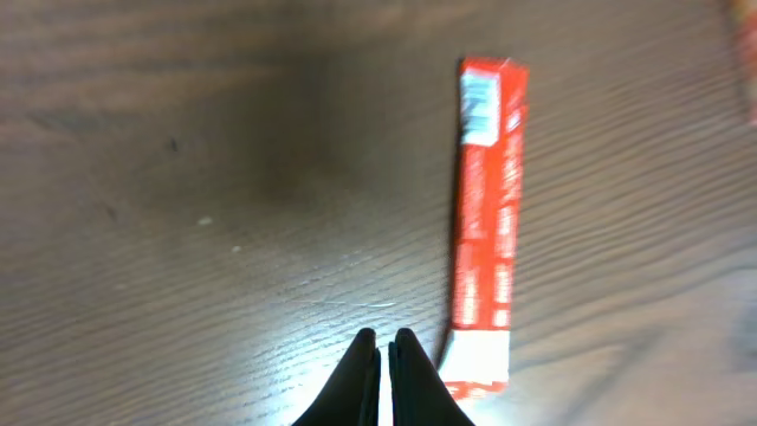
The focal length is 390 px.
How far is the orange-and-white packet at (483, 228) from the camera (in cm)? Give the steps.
True size ≈ 15.7 cm
Opposite edges: (472, 396), (495, 59)
Size in pixels = √((495 - 472)² + (396 - 59)²) = 338 px
Depth = focal length × true size / size in pixels = 390 × 15.7 / 338 = 18.1 cm
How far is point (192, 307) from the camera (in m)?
0.164
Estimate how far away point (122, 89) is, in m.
0.159
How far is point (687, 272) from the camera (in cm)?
19.3
